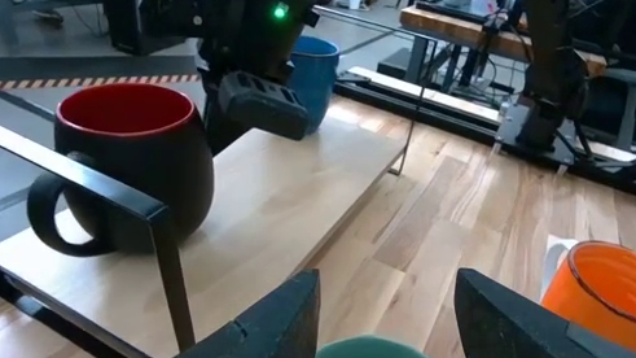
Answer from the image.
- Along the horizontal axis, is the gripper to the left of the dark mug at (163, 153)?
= No
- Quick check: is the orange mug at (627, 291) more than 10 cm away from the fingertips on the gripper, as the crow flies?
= Yes
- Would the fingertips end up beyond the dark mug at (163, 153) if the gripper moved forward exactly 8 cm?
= No
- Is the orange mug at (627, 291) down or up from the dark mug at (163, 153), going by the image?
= down
